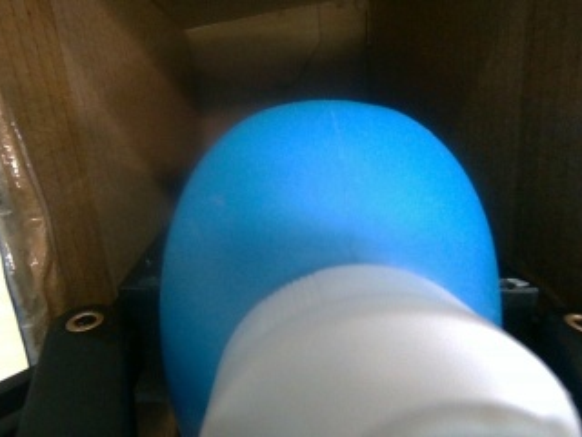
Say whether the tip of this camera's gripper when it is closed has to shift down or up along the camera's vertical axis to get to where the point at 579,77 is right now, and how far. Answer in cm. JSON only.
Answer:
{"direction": "up", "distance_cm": 3.2}

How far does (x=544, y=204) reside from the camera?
74mm

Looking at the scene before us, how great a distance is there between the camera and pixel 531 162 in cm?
8.4

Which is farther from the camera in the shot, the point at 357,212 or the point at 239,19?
the point at 239,19

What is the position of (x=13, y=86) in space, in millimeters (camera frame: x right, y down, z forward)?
(-43, -21, 59)

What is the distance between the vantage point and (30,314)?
0.194ft

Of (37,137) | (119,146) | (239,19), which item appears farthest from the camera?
(239,19)

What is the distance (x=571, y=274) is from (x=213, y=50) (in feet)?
0.590

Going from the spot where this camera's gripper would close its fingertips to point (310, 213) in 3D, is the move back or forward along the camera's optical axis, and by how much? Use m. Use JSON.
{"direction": "back", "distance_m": 0.040}

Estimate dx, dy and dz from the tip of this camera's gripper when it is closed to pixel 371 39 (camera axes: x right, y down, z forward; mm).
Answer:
(35, -93, 77)

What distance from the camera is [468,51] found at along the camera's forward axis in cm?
10.5

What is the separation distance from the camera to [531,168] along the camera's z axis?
0.084m

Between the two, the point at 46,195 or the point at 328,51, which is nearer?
the point at 46,195

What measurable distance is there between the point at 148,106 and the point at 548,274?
0.106 m

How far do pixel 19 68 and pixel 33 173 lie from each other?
0.017 meters

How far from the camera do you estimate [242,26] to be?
0.195 metres

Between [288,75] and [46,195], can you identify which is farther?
[288,75]

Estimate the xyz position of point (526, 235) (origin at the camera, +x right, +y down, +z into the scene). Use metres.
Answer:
(0.047, 0.003, 0.081)

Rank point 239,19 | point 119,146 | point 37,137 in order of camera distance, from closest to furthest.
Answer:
point 37,137
point 119,146
point 239,19

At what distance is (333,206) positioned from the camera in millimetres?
75

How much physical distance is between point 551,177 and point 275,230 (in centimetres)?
5.1

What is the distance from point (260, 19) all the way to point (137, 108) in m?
0.119

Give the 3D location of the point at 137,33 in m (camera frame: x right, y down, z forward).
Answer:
(-0.043, -0.051, 0.107)

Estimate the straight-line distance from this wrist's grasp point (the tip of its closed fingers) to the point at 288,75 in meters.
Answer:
0.119

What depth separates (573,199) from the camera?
0.219 ft

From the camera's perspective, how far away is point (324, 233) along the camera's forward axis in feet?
0.240

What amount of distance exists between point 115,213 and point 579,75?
92 millimetres
